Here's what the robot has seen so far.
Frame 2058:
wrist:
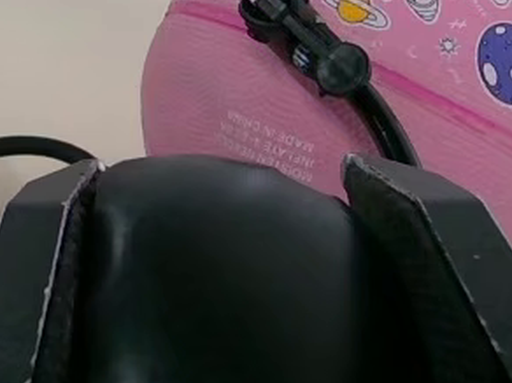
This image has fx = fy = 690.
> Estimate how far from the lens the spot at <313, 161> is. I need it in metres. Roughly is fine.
0.22 meters
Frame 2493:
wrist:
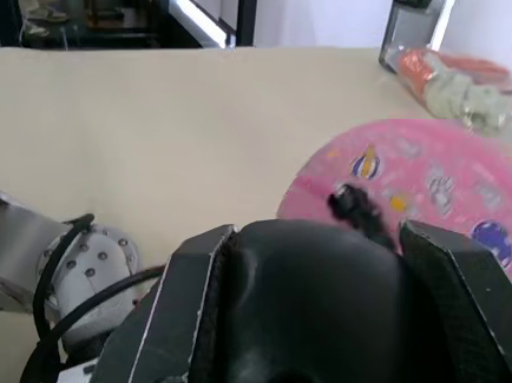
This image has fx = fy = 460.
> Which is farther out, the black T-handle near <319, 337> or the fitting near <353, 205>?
the fitting
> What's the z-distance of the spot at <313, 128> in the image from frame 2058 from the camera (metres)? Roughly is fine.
0.22 meters
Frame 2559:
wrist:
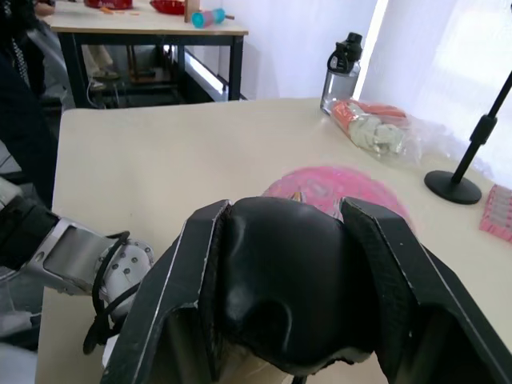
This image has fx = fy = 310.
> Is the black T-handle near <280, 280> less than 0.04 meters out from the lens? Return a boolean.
false
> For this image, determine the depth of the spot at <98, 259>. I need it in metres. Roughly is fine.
0.29 meters
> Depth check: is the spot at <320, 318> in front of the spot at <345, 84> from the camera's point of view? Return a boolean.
true
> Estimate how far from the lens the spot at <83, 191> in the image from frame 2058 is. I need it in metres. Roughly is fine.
0.08 meters
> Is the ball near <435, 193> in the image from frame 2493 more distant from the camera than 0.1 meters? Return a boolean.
true
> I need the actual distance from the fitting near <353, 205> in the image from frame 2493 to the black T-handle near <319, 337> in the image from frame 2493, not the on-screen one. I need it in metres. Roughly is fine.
0.17 meters
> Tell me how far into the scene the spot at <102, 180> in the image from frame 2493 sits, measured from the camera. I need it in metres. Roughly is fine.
0.49 meters
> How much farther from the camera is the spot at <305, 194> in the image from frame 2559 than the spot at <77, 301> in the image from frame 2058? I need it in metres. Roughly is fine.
0.22 meters
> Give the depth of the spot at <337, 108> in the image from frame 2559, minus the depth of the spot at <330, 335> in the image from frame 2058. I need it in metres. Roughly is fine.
0.71 meters
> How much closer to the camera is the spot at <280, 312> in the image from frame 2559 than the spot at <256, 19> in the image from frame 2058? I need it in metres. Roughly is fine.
0.14 meters
